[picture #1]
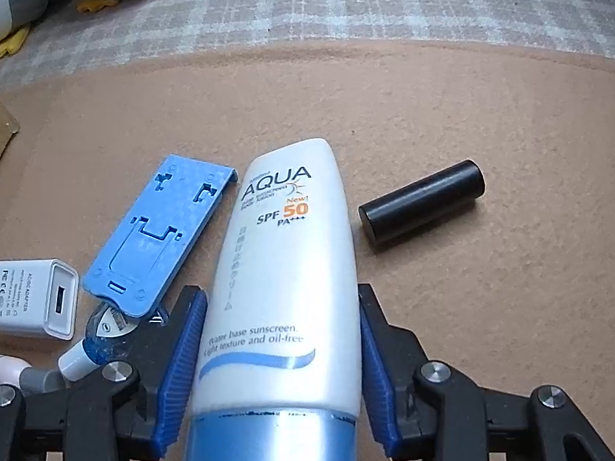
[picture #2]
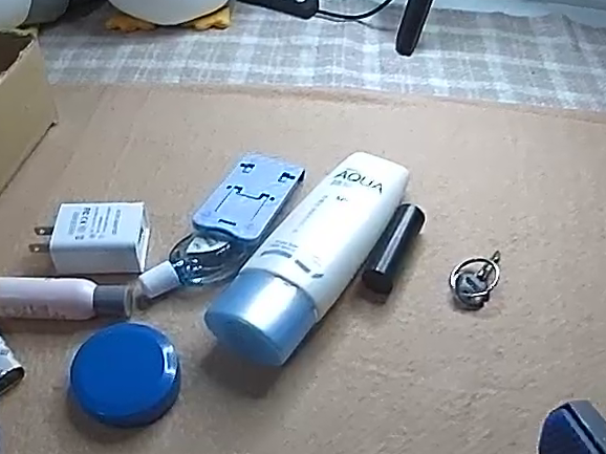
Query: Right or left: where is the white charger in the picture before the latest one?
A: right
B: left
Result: B
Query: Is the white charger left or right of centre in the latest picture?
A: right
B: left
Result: B
